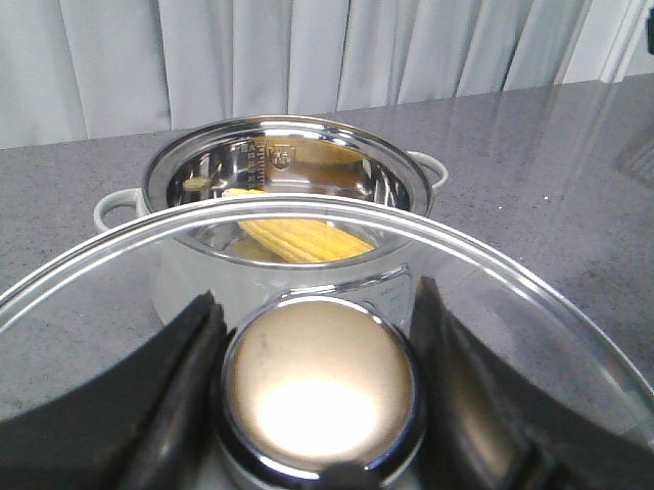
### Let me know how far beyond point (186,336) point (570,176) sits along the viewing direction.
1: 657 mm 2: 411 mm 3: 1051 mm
1: 657 mm

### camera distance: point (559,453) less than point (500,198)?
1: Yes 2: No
1: Yes

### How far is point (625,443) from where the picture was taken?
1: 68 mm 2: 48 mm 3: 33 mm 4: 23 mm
1: 68 mm

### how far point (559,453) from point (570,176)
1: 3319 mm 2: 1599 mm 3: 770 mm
3: 770 mm

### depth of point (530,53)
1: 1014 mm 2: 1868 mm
1: 1014 mm

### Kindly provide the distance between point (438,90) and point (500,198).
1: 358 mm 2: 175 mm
1: 358 mm

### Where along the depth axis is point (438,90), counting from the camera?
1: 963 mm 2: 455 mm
1: 963 mm

